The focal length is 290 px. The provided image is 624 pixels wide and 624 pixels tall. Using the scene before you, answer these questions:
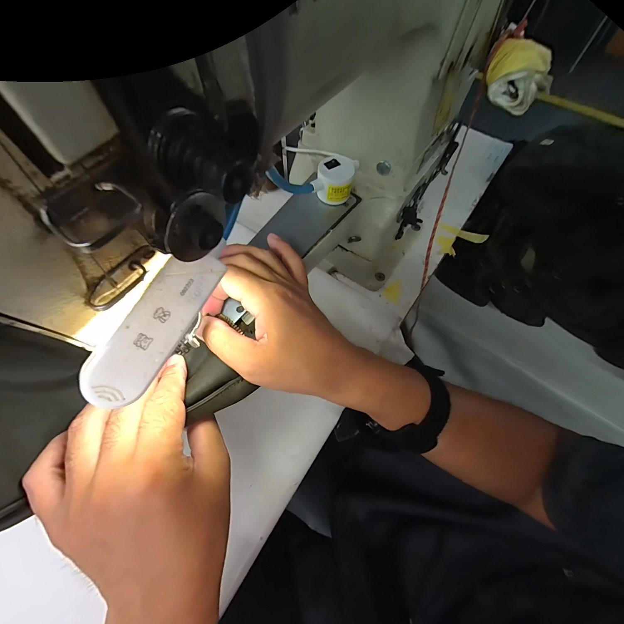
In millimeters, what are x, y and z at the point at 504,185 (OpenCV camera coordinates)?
(350, -231, 522)

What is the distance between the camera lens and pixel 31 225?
73mm

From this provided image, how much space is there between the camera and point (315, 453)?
13.04 inches

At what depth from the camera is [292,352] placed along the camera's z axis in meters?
0.194

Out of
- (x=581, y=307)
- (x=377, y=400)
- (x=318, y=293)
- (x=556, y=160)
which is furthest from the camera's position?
(x=581, y=307)

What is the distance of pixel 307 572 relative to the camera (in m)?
0.378

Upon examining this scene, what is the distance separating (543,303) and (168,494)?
2.394 ft

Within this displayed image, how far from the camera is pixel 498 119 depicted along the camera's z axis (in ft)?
2.051

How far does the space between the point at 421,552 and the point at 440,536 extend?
0.032 meters

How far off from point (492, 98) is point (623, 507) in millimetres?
304

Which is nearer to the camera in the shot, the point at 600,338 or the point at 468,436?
the point at 468,436

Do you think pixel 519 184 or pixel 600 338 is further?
pixel 600 338

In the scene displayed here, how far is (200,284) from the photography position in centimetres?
13.4

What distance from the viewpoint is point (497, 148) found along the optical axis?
0.565 m

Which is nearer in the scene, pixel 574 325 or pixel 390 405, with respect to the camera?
pixel 390 405

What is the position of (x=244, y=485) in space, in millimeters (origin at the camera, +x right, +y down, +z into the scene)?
(-73, 187, 310)

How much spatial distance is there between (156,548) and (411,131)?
0.346 m

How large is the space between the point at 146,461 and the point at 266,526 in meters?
0.210

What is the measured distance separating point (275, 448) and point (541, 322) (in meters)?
0.637

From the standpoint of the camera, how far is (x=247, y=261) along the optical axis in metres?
0.228

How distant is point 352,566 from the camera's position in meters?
0.387

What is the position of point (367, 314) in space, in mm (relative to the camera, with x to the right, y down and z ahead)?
(76, 3, 392)

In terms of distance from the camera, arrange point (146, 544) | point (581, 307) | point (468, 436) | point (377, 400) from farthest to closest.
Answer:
1. point (581, 307)
2. point (468, 436)
3. point (377, 400)
4. point (146, 544)
